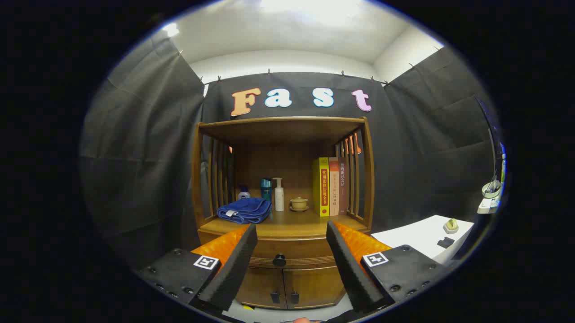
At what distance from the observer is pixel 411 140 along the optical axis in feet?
3.24

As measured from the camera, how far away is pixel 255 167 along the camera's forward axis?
772 mm

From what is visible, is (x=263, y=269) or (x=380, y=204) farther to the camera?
(x=380, y=204)

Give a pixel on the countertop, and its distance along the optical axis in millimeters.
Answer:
(296, 222), 524 millimeters

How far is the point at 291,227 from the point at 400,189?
109.0 cm

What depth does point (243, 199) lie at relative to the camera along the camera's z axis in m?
0.60

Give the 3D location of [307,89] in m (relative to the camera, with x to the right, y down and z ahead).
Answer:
(0.141, -0.786, 1.120)

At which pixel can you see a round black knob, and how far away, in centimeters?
[279, 259], 36.4 centimeters

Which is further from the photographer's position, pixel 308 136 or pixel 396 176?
pixel 396 176

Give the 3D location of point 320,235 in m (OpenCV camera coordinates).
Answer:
(0.086, 0.235, 0.392)

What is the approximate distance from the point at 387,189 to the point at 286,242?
103.7 centimetres

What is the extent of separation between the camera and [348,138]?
0.58 m

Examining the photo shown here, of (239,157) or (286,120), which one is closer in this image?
(286,120)

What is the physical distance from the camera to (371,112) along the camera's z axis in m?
1.09

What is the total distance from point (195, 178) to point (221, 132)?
226 millimetres

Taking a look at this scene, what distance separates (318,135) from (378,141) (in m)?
0.76

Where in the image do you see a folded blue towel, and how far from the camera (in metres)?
[245,210], 0.512 metres

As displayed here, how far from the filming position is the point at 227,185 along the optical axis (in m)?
0.66

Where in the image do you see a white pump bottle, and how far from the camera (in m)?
[279,194], 0.699 m

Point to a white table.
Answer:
[422, 237]

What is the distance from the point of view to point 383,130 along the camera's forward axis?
1066mm

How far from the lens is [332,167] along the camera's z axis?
0.59 metres
